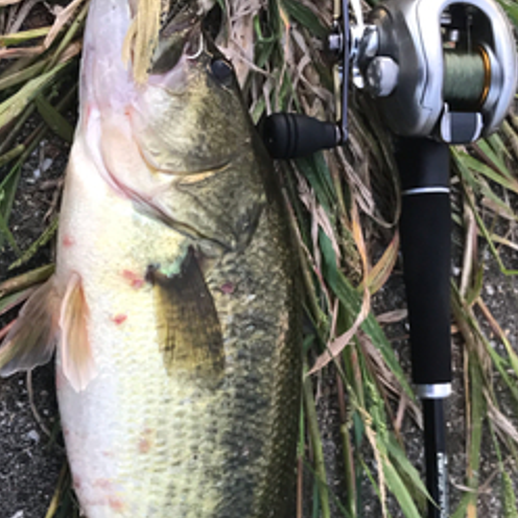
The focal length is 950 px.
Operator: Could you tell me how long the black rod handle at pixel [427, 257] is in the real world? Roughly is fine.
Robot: Approx. 12 centimeters.
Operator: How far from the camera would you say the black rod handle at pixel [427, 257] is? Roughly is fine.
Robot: Approx. 43 centimeters.
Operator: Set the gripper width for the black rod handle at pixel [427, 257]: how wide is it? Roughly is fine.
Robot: Approx. 2 centimeters.
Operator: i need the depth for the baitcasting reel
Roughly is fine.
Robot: Approx. 39 centimeters.
